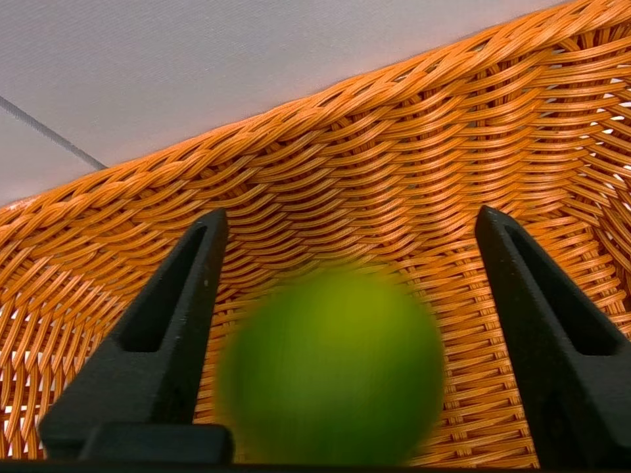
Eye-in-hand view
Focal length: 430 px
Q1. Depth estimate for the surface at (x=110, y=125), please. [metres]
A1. 0.172 m

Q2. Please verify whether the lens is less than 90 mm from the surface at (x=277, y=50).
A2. no

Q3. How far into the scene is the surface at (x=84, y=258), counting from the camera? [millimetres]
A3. 208 mm

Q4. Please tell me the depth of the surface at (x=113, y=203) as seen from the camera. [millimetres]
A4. 182 mm

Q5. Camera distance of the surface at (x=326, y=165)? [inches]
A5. 7.1 in

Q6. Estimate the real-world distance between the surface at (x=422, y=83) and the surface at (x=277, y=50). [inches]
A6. 2.1 in

